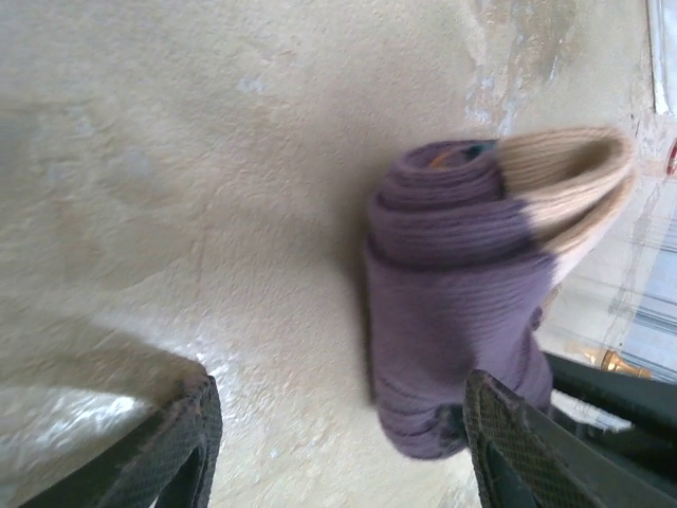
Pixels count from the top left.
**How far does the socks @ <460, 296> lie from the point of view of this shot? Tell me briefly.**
9.2cm, roughly.

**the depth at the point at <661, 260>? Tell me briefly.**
Estimated at 61.2cm.

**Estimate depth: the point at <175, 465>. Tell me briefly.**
Estimated at 7.4cm.

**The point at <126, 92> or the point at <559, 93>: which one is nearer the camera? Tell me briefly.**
The point at <126, 92> is closer.

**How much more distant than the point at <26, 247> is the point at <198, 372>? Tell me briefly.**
The point at <198, 372> is 2.9cm farther back.

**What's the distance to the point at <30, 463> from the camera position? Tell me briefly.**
Somewhere near 7.3cm.

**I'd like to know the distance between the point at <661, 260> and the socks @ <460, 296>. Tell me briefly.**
Roughly 69.7cm in a straight line.

